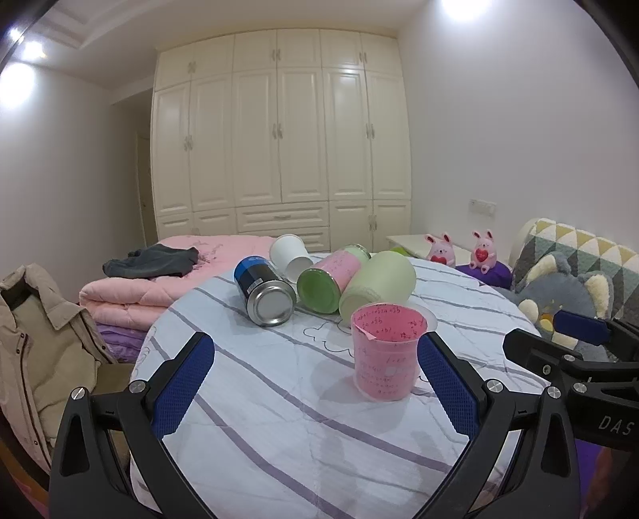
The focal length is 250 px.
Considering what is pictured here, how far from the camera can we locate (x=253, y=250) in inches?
52.25

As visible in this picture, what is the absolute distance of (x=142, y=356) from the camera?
0.740 feet

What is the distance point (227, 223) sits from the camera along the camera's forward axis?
6.619ft

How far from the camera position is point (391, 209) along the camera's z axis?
2.15 metres

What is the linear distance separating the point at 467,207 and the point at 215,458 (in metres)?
1.72

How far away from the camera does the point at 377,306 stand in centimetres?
20.5

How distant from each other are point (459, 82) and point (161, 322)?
194.5cm

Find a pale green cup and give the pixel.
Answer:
(378,286)

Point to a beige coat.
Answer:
[36, 352]

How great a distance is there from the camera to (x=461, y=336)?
243 millimetres

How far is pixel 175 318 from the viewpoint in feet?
1.03

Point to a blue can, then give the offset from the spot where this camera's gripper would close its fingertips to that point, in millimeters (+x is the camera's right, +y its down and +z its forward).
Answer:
(263, 292), offset (-60, 0, 156)

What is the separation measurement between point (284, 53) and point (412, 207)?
6.181 ft

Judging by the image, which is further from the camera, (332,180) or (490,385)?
(332,180)

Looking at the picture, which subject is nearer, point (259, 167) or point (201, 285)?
point (201, 285)

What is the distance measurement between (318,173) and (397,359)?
6.581 ft

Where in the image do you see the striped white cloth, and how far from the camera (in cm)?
(287, 399), 18.3 cm

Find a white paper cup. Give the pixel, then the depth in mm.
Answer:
(289, 255), 421 mm

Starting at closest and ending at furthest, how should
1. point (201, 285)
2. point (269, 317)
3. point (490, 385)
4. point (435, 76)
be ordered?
point (490, 385)
point (269, 317)
point (201, 285)
point (435, 76)

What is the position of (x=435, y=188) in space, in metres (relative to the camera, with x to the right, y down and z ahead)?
(0.957, -0.587, 1.719)

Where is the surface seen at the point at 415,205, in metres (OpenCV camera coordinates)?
(0.918, -0.515, 2.066)

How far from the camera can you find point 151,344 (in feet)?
0.81
